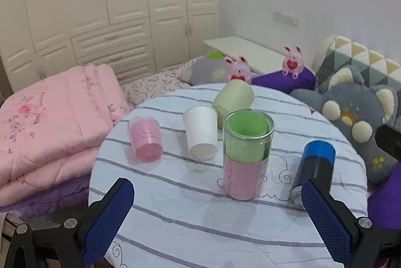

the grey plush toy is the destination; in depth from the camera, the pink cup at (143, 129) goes farther
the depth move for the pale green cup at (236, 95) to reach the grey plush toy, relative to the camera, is farther
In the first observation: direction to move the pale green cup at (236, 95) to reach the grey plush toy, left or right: right
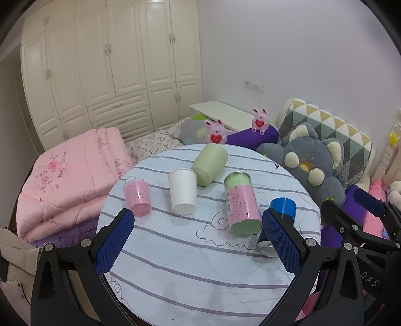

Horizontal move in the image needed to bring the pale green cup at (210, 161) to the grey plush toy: right.
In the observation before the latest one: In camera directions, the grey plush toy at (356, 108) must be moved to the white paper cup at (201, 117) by 25 inches left, 2 inches down and 14 inches back.
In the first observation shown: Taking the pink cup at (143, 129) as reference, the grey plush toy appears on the right side in the photo.
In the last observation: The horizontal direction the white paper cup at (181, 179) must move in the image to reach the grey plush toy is right.
